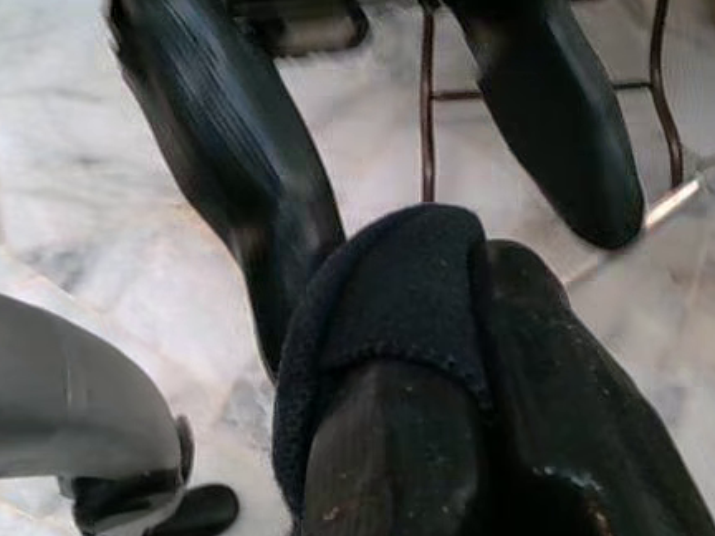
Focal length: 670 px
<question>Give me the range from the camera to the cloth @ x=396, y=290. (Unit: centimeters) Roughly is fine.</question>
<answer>Somewhere near 7 cm.</answer>
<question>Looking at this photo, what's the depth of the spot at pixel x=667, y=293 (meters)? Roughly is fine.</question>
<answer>1.01 m.</answer>
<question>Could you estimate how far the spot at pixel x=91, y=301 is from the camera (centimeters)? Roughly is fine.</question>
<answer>93 cm.</answer>
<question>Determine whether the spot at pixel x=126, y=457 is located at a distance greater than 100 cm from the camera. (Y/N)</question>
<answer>N</answer>
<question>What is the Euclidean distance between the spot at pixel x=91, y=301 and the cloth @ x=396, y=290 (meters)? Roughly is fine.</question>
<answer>0.93 m</answer>
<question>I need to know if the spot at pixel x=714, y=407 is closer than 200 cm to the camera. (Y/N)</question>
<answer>Y</answer>
